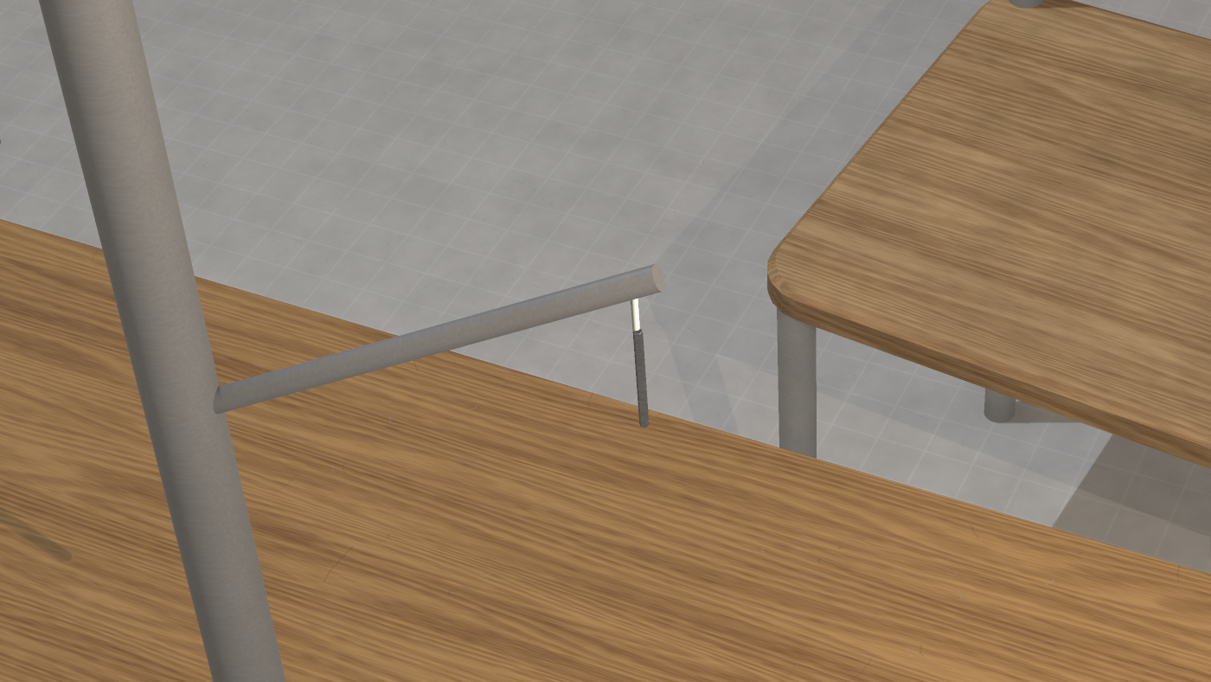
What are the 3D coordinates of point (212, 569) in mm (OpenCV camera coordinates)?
(-136, 79, 861)

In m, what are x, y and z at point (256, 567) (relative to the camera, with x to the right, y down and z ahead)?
(-0.122, 0.079, 0.876)

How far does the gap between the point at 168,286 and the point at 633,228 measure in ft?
5.790

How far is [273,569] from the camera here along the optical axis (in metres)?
1.168

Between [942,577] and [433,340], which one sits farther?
[942,577]

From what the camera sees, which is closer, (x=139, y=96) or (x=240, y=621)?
(x=139, y=96)

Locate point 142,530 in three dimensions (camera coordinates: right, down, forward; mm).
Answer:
(-221, 91, 1192)

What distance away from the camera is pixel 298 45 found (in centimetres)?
280.3

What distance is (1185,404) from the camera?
1.644m

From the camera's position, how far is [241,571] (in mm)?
868

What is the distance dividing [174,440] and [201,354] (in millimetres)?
34

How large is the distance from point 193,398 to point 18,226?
59.6 cm

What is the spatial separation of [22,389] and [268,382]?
49.9cm

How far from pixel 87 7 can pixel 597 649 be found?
19.56 inches

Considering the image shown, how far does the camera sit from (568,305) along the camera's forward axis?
764mm

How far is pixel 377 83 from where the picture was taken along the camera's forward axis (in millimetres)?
2741

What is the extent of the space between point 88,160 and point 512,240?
70.34 inches

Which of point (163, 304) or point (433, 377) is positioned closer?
point (163, 304)

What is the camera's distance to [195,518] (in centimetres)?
84.4

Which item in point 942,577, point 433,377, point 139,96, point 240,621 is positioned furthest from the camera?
point 433,377

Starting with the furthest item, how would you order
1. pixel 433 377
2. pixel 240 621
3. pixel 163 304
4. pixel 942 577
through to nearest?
pixel 433 377 → pixel 942 577 → pixel 240 621 → pixel 163 304

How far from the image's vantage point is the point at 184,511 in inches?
33.20

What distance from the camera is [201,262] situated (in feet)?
8.307
